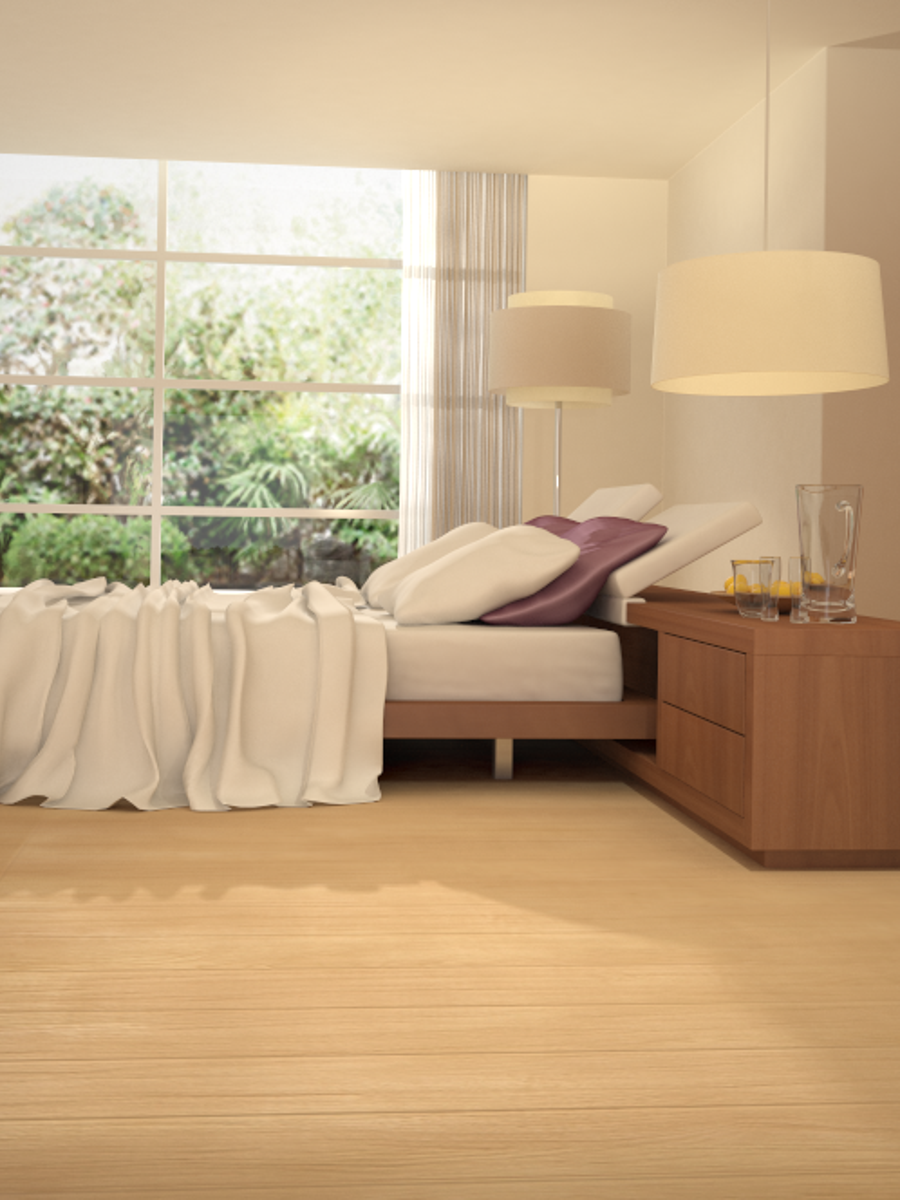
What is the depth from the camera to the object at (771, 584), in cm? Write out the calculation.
Opposite edges: (770, 556), (772, 620)
Actual span across the view: about 15.5 cm
Apparent span = sqrt((772 - 770)^2 + (620 - 556)^2) = 64 px
Focal length: about 1600 px
Depth = focal length * actual span / apparent span = 1600 * 15.5 / 64 = 387.5 cm
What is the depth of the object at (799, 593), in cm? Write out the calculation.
Opposite edges: (796, 556), (800, 622)
Actual span across the view: about 15.7 cm
Apparent span = sqrt((800 - 796)^2 + (622 - 556)^2) = 66 px
Depth = focal length * actual span / apparent span = 1600 * 15.7 / 66 = 380.6 cm
